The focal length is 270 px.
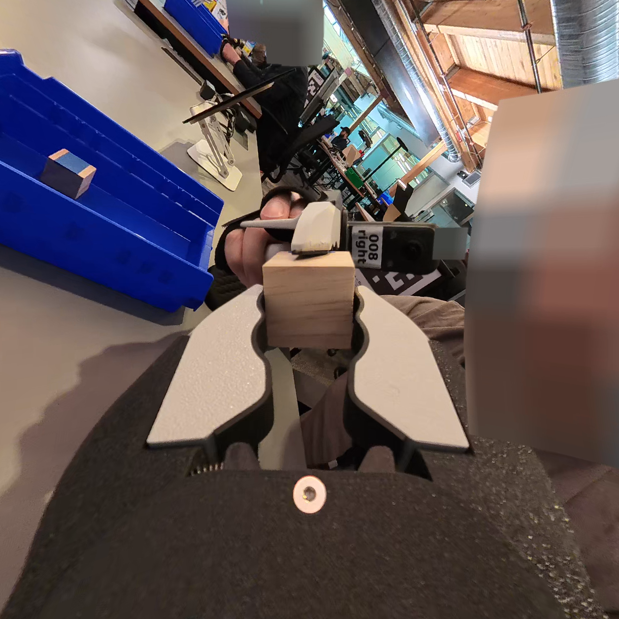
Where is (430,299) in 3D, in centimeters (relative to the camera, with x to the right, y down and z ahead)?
(21.1, -1.8, 46.7)

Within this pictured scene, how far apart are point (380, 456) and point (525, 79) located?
20.617 ft

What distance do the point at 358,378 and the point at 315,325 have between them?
0.147 ft

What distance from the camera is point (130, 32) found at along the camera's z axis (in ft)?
3.443

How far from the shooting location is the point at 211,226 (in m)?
0.493

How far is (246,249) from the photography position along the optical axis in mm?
222

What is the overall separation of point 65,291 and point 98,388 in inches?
4.66

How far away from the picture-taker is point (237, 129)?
53.25 inches

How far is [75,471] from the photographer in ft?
0.186

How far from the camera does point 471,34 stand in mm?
3588

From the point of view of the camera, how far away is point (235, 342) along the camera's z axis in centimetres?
9.1

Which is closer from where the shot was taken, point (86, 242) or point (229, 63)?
point (86, 242)

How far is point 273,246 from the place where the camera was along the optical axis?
21.8 centimetres

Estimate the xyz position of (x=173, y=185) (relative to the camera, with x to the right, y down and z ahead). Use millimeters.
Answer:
(-221, -204, 441)

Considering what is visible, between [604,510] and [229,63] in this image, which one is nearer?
[604,510]

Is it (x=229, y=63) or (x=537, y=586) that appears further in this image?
(x=229, y=63)

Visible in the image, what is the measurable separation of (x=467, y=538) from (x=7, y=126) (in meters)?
0.590
